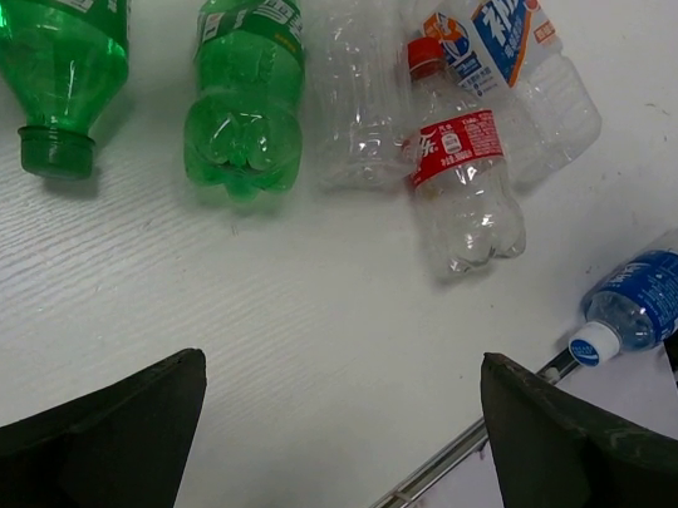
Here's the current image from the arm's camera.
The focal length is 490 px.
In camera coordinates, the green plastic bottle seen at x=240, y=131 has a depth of 24.0 cm.
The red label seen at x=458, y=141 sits 21.3 cm from the gripper's fingertips.
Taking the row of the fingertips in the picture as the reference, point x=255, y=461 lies below it.
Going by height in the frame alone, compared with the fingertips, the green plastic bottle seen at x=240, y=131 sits higher.
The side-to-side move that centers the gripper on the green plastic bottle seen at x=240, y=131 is 5.3 cm to the left.
